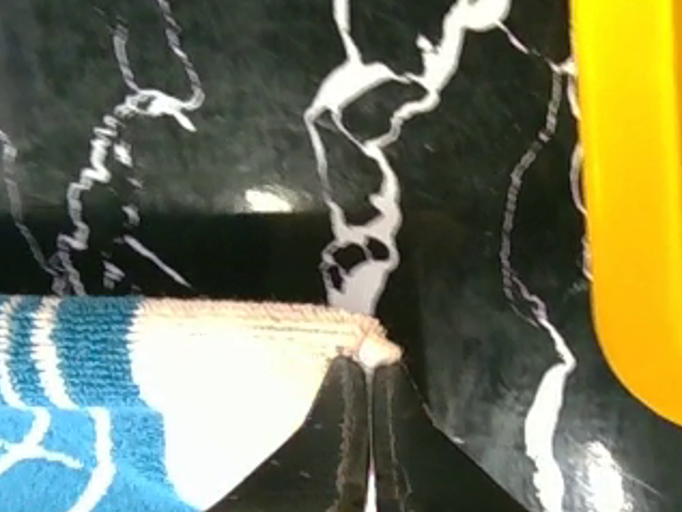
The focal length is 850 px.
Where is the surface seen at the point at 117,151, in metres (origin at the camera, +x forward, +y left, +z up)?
(0.194, 0.051, 0.024)

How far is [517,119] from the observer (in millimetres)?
168

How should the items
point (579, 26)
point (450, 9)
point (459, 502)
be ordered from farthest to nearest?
1. point (450, 9)
2. point (579, 26)
3. point (459, 502)

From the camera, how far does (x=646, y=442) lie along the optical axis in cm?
17.9

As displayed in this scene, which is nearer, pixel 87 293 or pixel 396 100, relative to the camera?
pixel 396 100

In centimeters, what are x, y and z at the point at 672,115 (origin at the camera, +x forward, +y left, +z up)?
(10.3, -4.1, 1.8)

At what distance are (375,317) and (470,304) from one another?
0.022m

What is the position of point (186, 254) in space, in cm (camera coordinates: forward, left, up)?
(19.7, 3.6, 0.0)

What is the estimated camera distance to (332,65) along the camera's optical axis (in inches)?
6.90

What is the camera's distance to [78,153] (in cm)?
19.7

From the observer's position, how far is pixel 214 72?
0.183 m

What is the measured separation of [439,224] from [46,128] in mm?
94

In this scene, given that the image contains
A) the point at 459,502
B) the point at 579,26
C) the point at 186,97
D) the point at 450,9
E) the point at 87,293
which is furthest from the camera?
the point at 87,293

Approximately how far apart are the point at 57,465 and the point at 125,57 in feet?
0.312

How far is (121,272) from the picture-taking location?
20.3 centimetres

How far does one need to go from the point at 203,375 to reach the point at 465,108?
0.242 ft

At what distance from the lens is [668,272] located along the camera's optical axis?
0.109m

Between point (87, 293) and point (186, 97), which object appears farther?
point (87, 293)

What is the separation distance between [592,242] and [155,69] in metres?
0.112

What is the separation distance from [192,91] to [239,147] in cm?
1.6

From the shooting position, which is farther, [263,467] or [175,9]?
[175,9]

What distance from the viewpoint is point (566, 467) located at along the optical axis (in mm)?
186

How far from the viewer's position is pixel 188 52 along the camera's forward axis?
183mm
